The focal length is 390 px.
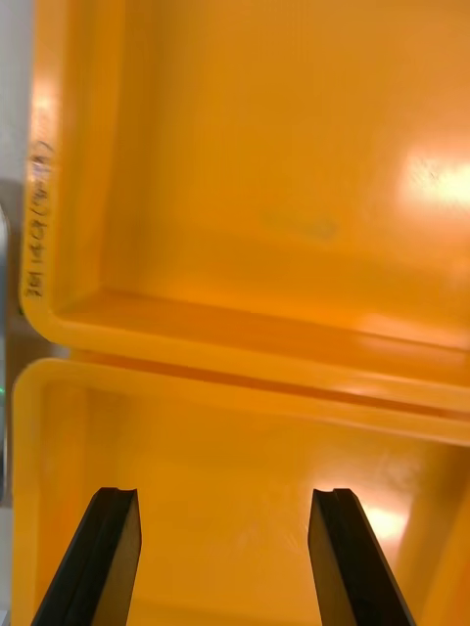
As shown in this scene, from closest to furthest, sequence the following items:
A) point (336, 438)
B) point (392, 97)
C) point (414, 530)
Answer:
point (392, 97) → point (336, 438) → point (414, 530)

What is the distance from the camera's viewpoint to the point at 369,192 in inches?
9.76

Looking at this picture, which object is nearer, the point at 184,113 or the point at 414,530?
the point at 184,113

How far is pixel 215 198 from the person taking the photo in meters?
0.251

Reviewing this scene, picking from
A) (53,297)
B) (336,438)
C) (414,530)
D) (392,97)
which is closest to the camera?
(53,297)

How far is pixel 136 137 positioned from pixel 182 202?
4.9 cm

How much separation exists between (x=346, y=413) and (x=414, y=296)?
10.3cm

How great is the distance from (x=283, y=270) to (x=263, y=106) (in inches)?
4.07

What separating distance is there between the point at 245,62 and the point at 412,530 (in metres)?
0.370

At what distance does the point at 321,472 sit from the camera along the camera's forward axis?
30.1 centimetres

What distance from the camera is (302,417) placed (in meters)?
0.219

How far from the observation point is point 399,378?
212 mm

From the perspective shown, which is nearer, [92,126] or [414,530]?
[92,126]

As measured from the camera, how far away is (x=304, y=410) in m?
0.218

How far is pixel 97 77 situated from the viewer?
0.211 metres

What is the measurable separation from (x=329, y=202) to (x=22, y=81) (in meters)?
0.207

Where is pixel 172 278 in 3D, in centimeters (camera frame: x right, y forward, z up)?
(-3.7, 26.5, 2.4)

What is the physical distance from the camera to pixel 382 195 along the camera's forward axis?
0.814 feet

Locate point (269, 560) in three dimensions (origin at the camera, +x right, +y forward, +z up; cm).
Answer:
(3.6, 32.4, -21.0)

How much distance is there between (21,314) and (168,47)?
0.200 metres

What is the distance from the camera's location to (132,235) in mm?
258

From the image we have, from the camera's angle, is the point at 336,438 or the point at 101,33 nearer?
the point at 101,33

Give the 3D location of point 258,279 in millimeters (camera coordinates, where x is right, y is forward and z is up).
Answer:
(21, 264, 23)
